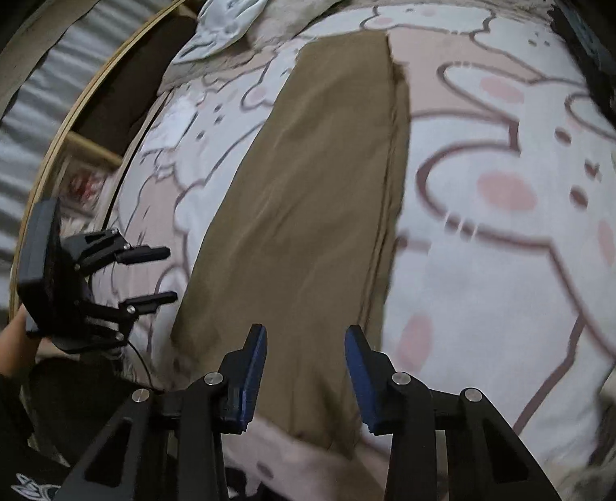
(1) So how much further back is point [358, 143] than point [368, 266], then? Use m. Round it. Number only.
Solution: 0.03
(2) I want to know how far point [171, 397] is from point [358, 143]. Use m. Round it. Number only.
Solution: 0.25
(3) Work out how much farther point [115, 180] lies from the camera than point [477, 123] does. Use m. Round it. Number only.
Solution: 0.41
